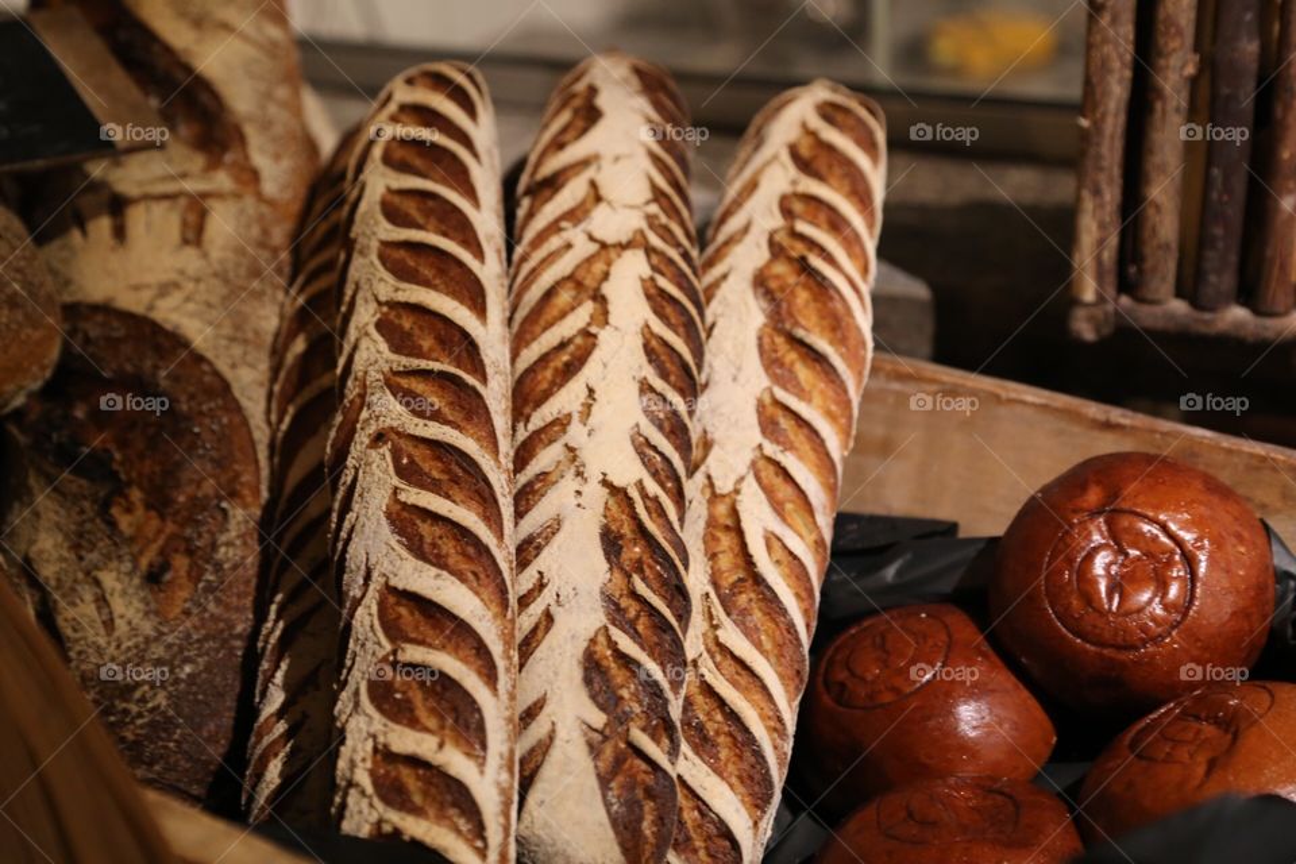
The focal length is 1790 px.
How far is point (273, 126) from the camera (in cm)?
92.8
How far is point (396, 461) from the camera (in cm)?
72.1
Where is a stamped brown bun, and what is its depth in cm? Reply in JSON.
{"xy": [1133, 583], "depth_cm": 72.3}
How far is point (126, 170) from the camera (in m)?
0.891
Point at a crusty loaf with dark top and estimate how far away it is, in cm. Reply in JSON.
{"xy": [303, 528], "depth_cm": 78.9}
